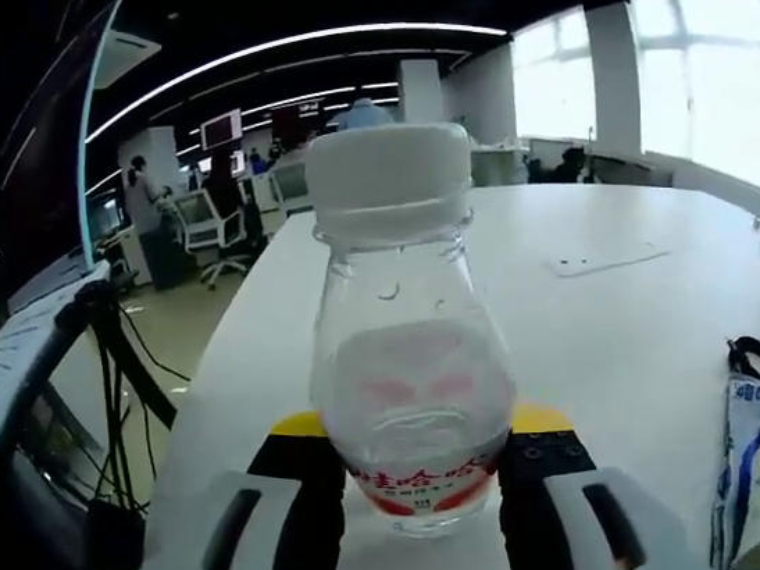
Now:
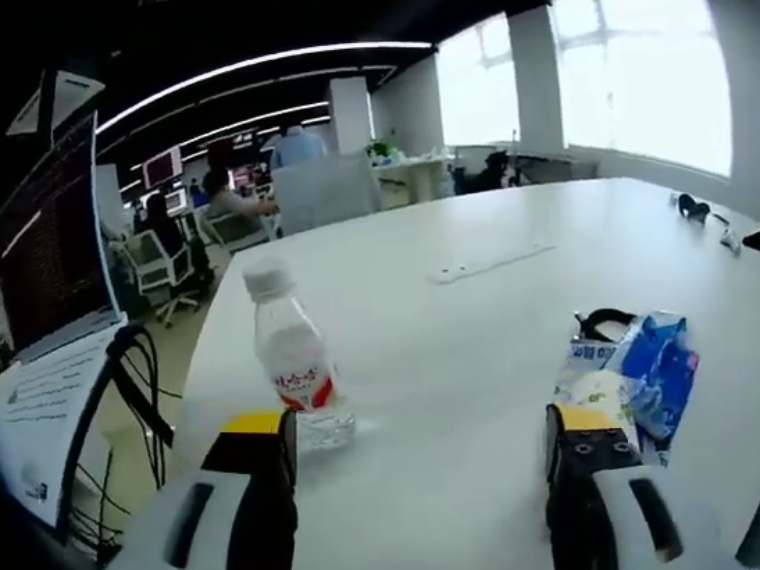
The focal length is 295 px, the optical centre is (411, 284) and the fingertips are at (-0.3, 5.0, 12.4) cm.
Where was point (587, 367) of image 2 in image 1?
[750, 411]
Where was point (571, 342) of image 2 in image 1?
[731, 378]
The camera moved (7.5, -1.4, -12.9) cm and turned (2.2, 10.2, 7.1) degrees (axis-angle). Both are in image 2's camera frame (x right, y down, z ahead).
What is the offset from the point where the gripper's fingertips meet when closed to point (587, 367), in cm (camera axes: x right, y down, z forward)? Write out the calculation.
In image 1: (750, 411)
Lens distortion: too large to triangulate
Depth ≈ 26.9 cm
Right of the camera ≈ 18.9 cm
Down from the camera ≈ 8.9 cm
From the fingertips = (right, down, depth) − fingertips = (18.9, 8.9, 26.9) − (-0.3, 5.0, 12.4) = (19.2, 3.9, 14.5) cm
Would the fingertips close on that exact spot? no
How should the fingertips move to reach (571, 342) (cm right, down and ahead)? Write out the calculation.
In image 1: (731, 378)
Lens distortion: too large to triangulate
Depth ≈ 30.3 cm
Right of the camera ≈ 18.6 cm
Down from the camera ≈ 6.7 cm
From the fingertips = (right, down, depth) − fingertips = (18.6, 6.7, 30.3) − (-0.3, 5.0, 12.4) = (18.9, 1.7, 17.9) cm
Would the fingertips close on that exact spot? no
